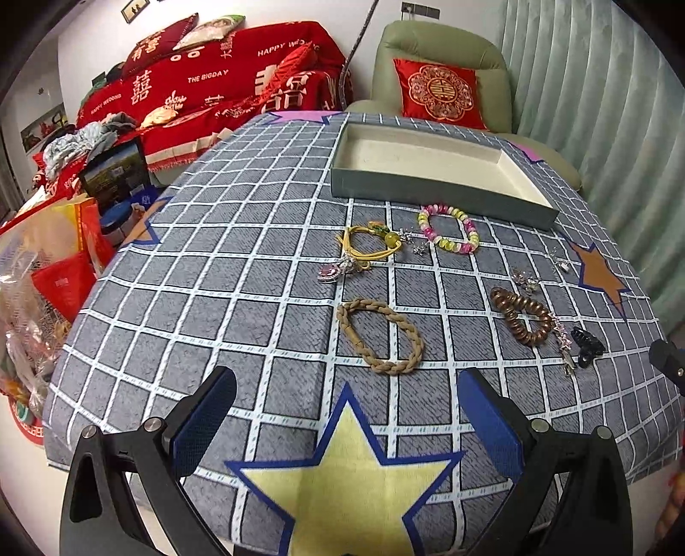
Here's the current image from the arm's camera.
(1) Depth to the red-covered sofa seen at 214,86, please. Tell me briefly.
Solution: It's 112.9 cm away.
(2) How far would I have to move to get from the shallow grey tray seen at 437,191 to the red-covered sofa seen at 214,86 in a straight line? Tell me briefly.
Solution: Estimated: 174.8 cm.
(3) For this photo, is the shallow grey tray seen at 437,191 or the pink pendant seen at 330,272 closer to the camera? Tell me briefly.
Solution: The nearer one is the pink pendant.
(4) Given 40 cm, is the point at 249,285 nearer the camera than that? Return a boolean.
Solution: true
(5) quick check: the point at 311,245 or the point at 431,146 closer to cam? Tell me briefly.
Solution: I'd say the point at 311,245.
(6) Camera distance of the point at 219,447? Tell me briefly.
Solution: Approximately 12.1 cm.
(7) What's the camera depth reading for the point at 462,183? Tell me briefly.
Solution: Depth: 31.4 cm.
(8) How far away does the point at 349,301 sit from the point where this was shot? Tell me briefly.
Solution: It's 19.1 cm away.
